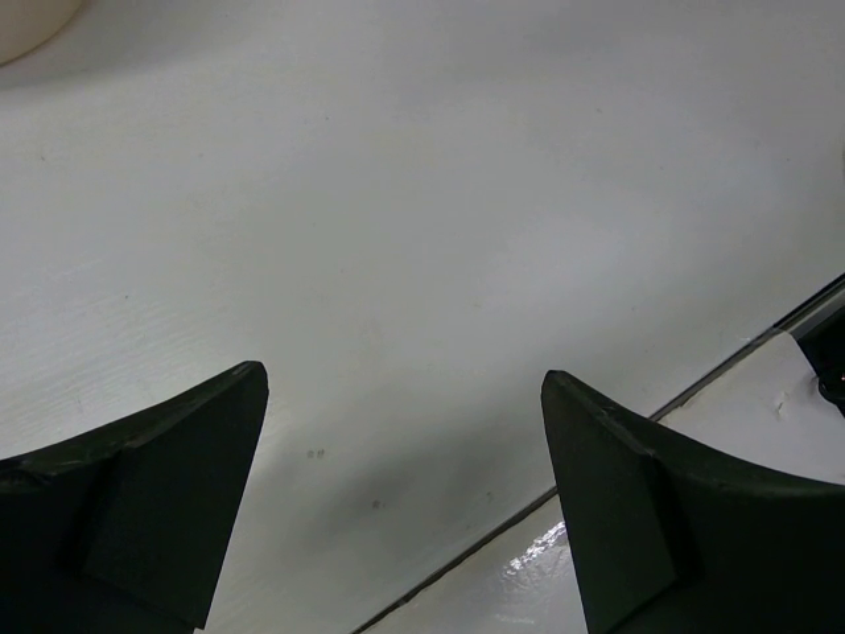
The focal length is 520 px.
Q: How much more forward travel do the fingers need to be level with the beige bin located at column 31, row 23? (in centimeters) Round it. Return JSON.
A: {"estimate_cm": 21}
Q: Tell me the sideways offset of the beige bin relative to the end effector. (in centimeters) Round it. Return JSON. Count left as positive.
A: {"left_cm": 20}
